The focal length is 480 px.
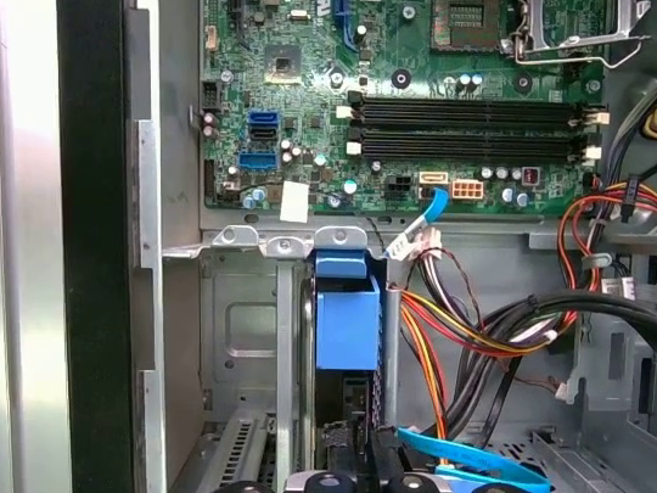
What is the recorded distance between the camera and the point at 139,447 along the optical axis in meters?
0.147

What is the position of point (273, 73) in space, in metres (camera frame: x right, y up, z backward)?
(-0.034, 0.105, -0.299)

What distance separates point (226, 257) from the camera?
12.43 inches

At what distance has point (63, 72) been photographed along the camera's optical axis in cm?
13.9

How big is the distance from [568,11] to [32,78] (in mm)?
342

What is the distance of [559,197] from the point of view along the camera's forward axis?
307mm

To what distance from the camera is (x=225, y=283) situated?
317 millimetres

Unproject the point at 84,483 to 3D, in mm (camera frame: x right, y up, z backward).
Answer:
(-75, -73, -143)

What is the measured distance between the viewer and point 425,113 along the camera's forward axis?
11.70 inches

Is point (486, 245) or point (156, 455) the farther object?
point (486, 245)

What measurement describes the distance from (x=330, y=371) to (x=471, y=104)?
20.5cm

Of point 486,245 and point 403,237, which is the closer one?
point 403,237

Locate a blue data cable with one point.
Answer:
(472, 460)

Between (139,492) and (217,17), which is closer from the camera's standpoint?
(139,492)

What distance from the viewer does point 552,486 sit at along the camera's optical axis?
0.268 meters

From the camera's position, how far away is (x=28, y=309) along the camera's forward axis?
1.034 ft

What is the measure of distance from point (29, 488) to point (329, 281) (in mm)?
300

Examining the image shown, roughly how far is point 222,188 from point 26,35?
0.162 metres
